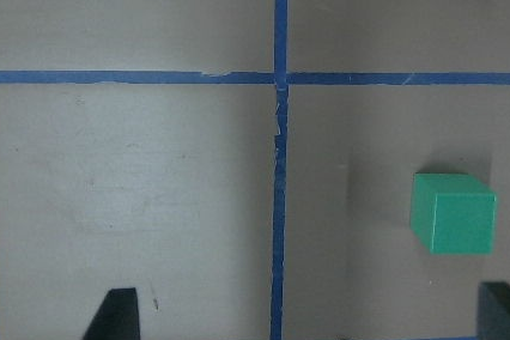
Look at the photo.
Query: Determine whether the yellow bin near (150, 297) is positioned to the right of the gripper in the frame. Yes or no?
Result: not in view
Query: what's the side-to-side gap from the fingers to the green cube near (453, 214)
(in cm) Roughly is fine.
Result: right 13 cm
